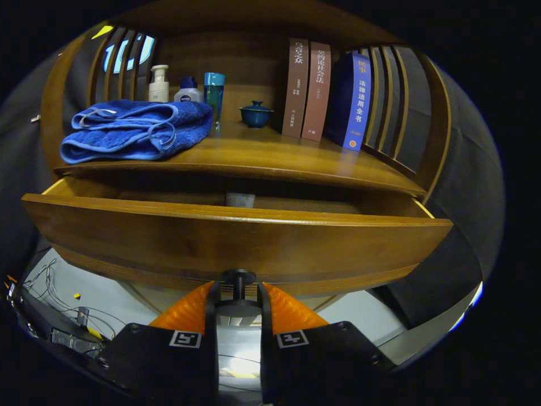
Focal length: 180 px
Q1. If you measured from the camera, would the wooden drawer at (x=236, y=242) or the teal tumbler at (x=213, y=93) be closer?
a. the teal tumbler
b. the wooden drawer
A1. b.

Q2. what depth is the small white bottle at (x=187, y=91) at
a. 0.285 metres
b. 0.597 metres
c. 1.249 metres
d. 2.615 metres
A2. a.

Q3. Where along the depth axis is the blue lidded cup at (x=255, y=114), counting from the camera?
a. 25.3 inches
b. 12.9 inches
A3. b.

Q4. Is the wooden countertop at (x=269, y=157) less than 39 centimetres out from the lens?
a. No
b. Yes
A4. b.

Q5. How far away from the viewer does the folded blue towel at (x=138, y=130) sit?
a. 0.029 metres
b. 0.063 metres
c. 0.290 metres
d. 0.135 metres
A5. d.

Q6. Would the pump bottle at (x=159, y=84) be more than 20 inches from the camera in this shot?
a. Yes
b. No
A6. b.

